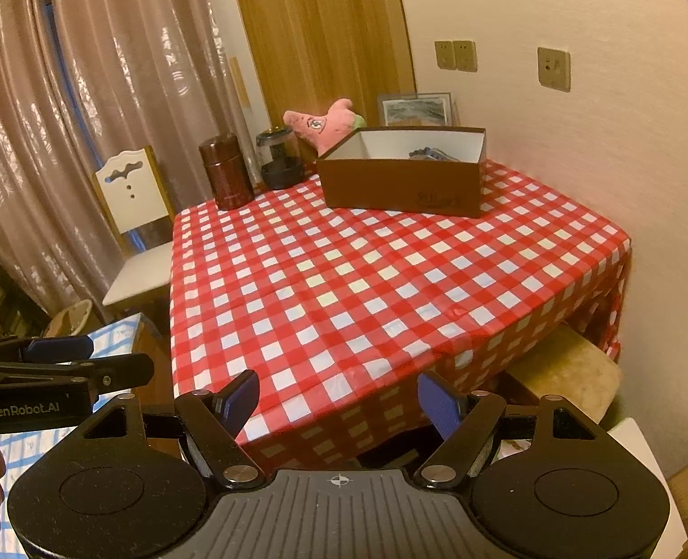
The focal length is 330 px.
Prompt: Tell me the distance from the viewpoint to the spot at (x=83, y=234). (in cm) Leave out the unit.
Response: 148.0

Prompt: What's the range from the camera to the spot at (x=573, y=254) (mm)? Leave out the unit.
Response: 482

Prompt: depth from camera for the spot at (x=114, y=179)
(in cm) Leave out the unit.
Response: 132.9

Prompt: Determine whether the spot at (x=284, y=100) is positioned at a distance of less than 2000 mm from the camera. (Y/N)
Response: Y

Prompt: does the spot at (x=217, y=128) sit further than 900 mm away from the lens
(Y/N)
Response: Y

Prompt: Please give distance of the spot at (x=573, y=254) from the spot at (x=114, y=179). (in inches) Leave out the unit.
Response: 70.7

